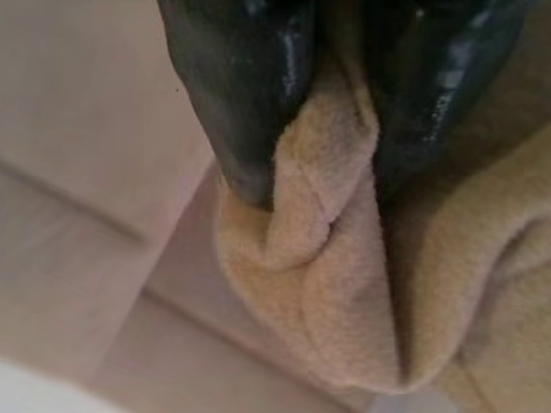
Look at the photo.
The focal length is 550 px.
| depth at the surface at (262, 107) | 7 centimetres |
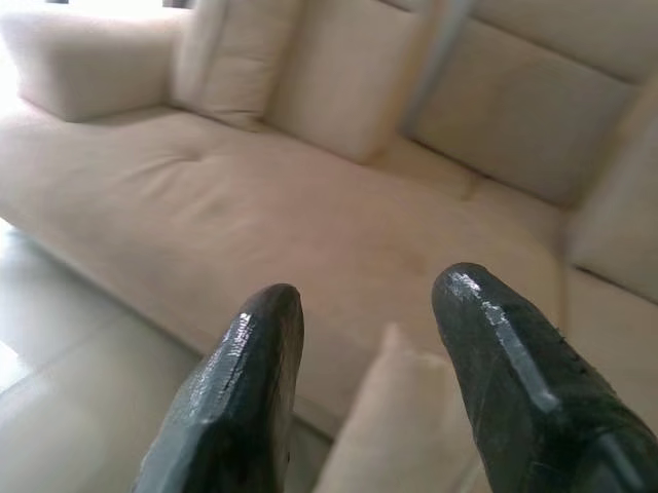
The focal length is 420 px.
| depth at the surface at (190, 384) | 6 centimetres |
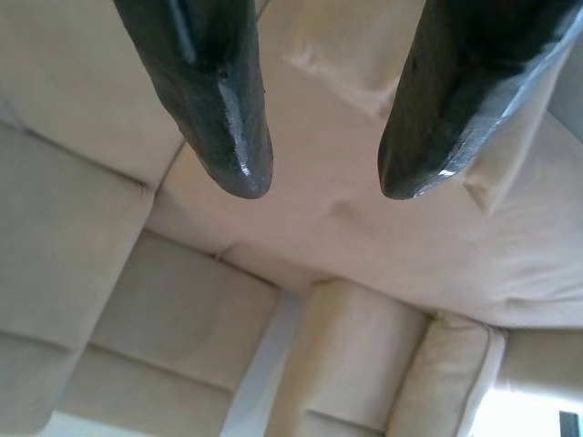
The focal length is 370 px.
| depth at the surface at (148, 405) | 87 centimetres |
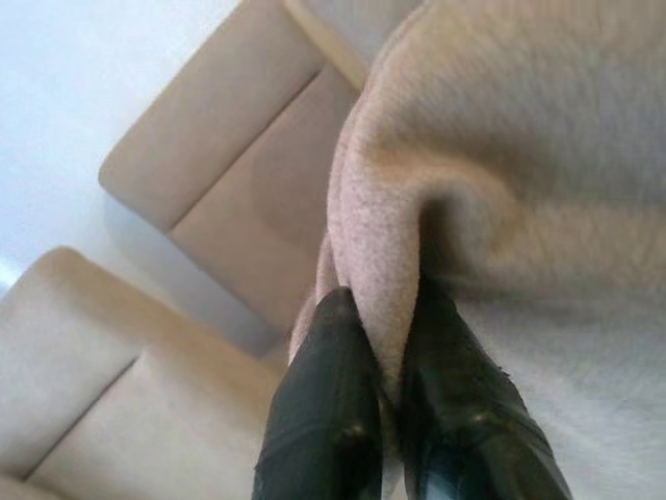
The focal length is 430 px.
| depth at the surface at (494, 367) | 6 centimetres |
